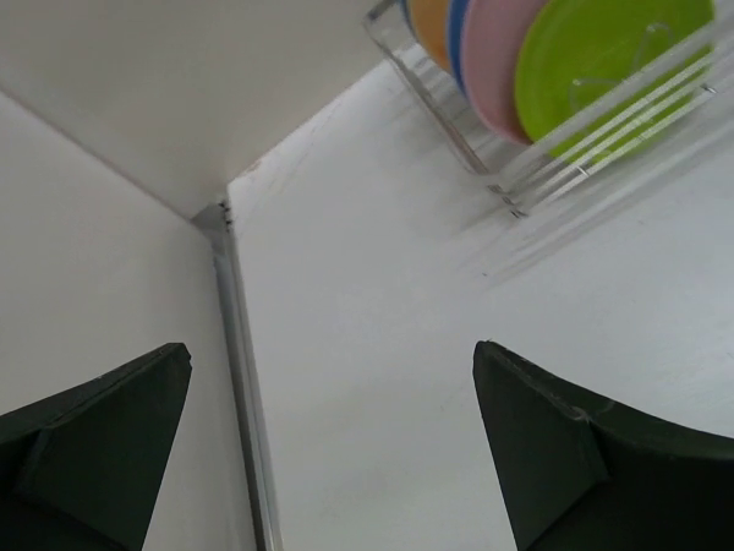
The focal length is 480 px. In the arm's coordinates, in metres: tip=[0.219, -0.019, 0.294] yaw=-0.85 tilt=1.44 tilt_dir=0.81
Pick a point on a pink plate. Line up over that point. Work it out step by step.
Pink plate: at (496, 25)
Where the gripper would land: (552, 480)
Gap right in the image ≈ 0.061 m, ignoring height (the point only appears left of the landing spot because of the viewpoint)
Gap up in the image ≈ 0.294 m
Image right, in the arm's axes = (cos(yaw), sin(yaw)) = (cos(-0.85), sin(-0.85)) = (0.660, -0.751)
Image up, in the arm's axes = (-sin(yaw), cos(yaw)) = (0.751, 0.660)
Move = gap right × image right + gap up × image up = 0.061 × (0.660, -0.751) + 0.294 × (0.751, 0.660) = (0.261, 0.148) m
Target = tip + move = (0.219, -0.019) + (0.261, 0.148) = (0.480, 0.129) m
Length of the move = √(0.261² + 0.148²) = 0.300 m
Lined up before the move (within 0.02 m)? 0.300 ≥ 0.02, so no
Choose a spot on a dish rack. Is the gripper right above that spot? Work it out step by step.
Dish rack: at (529, 178)
Where the gripper would land: (552, 480)
Gap right in the image ≈ 0.038 m, ignoring height (the point only appears left of the landing spot because of the viewpoint)
Gap up in the image ≈ 0.271 m
Image right, in the arm's axes = (cos(yaw), sin(yaw)) = (cos(-0.85), sin(-0.85)) = (0.660, -0.751)
Image up, in the arm's axes = (-sin(yaw), cos(yaw)) = (0.751, 0.660)
Move = gap right × image right + gap up × image up = 0.038 × (0.660, -0.751) + 0.271 × (0.751, 0.660) = (0.229, 0.150) m
Target = tip + move = (0.219, -0.019) + (0.229, 0.150) = (0.448, 0.131) m
Length of the move = √(0.229² + 0.150²) = 0.274 m
Lined up (within 0.02 m)? 0.274 ≥ 0.02, so no
